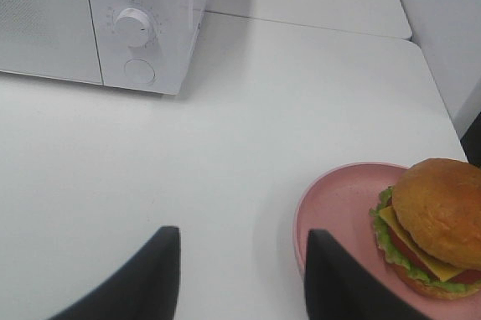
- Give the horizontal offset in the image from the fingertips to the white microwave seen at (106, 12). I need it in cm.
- It comes to 14.0 cm left.
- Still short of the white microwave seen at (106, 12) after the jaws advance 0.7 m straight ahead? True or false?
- false
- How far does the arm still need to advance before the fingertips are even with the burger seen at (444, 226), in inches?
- 7.2 in along the approach axis.
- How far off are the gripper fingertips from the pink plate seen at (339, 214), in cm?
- Roughly 31.6 cm.
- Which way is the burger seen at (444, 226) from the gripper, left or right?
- Looks like right.
